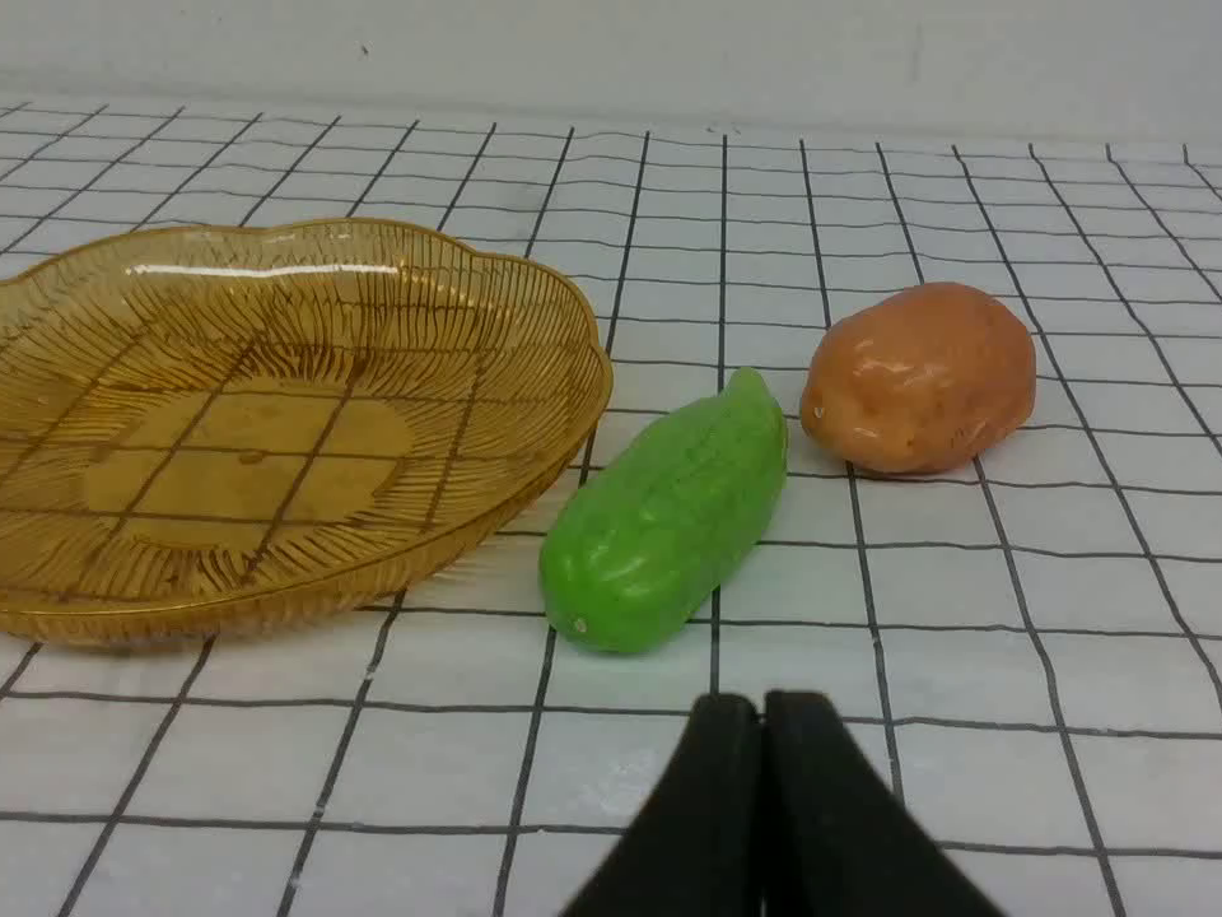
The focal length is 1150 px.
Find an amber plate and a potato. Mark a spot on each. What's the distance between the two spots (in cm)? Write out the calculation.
Amber plate: pixel (227, 418), depth ≈ 42.8 cm
Potato: pixel (918, 396), depth ≈ 38.0 cm
Difference across the image ≈ 24.8 cm
Depth difference = 42.8 − 38.0 = 4.8 cm
Total distance = √(difference across the image² + depth difference²) = √(24.8² + 4.8²) = 25.3 cm
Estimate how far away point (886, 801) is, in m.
0.092
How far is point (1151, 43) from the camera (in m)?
0.706
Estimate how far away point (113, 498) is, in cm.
38.4
